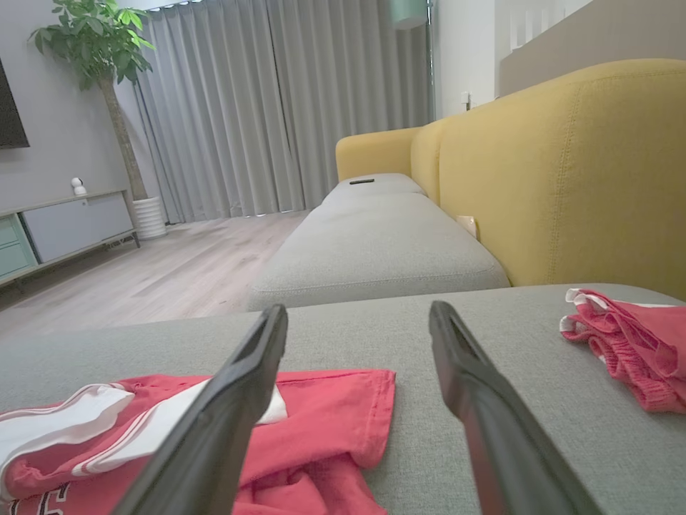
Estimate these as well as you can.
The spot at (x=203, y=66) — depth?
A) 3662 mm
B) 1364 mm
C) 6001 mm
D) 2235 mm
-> A
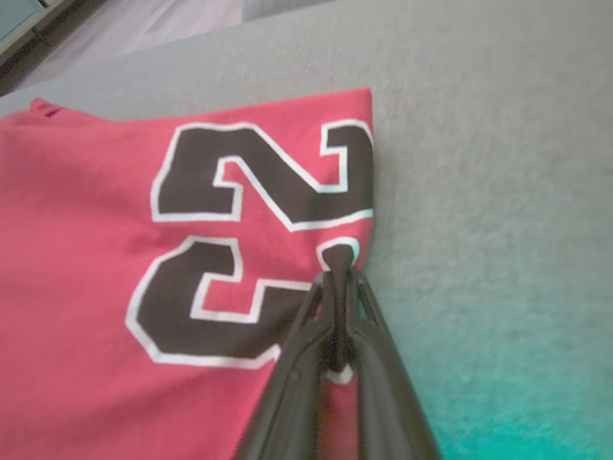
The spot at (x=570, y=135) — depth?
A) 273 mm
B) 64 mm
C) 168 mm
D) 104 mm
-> D
